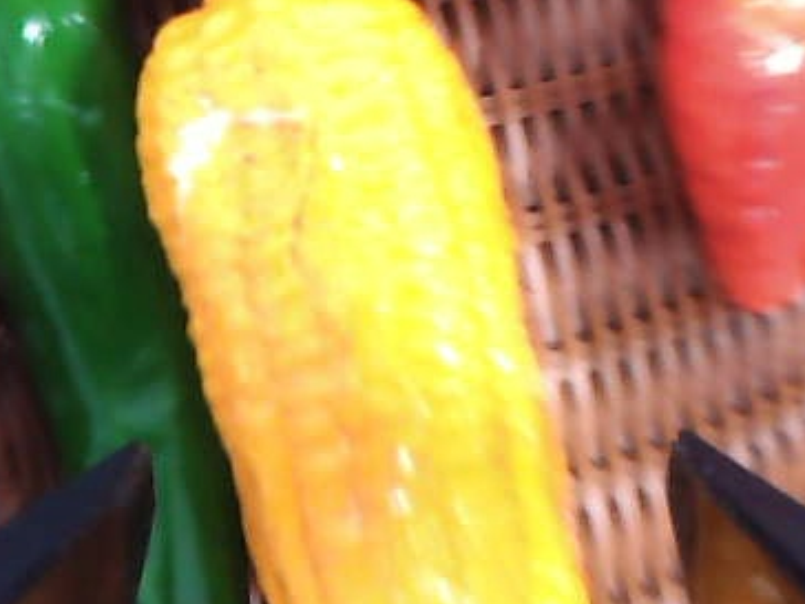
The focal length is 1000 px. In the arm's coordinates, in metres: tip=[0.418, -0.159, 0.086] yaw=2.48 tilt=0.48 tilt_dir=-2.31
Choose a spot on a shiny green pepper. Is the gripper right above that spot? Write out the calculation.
Shiny green pepper: pixel (23, 136)
Going straight down, the gripper lands at: (422, 464)
Error right in the image ≈ -0.055 m
Error up in the image ≈ 0.045 m
Image right, in the arm's axes = (cos(yaw), sin(yaw)) = (cos(2.48), sin(2.48)) = (-0.789, 0.614)
Image up, in the arm's axes = (-sin(yaw), cos(yaw)) = (-0.614, -0.789)
Move = error right · image right + error up · image up = -0.055 · (-0.789, 0.614) + 0.045 · (-0.614, -0.789) = (0.016, -0.069) m
Goal = tip + move = (0.418, -0.159) + (0.016, -0.069) = (0.434, -0.228) m
Length of the move = √(0.016² + (-0.069)²) = 0.071 m
Lined up (within 0.02 m)? 0.071 ≥ 0.02, so no
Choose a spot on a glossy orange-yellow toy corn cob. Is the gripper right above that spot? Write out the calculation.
Glossy orange-yellow toy corn cob: pixel (354, 379)
Going straight down, the gripper lands at: (422, 464)
Error right in the image ≈ -0.009 m
Error up in the image ≈ 0.011 m
Image right, in the arm's axes = (cos(yaw), sin(yaw)) = (cos(2.48), sin(2.48)) = (-0.789, 0.614)
Image up, in the arm's axes = (-sin(yaw), cos(yaw)) = (-0.614, -0.789)
Move = error right · image right + error up · image up = -0.009 · (-0.789, 0.614) + 0.011 · (-0.614, -0.789) = (0.000, -0.014) m
Goal = tip + move = (0.418, -0.159) + (0.000, -0.014) = (0.418, -0.173) m
Length of the move = √(0.000² + (-0.014)²) = 0.014 m
Lined up (within 0.02 m)? 0.014 < 0.02, so yes
